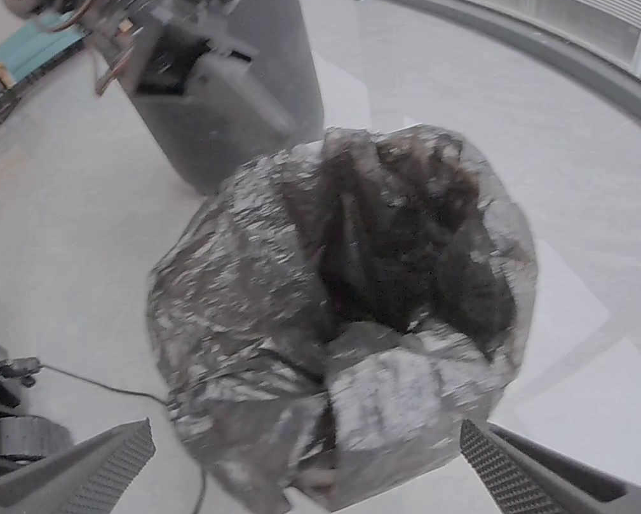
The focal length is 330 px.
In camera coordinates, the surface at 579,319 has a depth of 36.0 centimetres.
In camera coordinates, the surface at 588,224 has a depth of 43.0 centimetres.
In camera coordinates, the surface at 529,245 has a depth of 16.7 centimetres.
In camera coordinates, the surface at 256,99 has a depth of 18.6 centimetres.
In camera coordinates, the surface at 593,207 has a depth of 44.4 centimetres.
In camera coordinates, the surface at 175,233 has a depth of 58.7 centimetres.
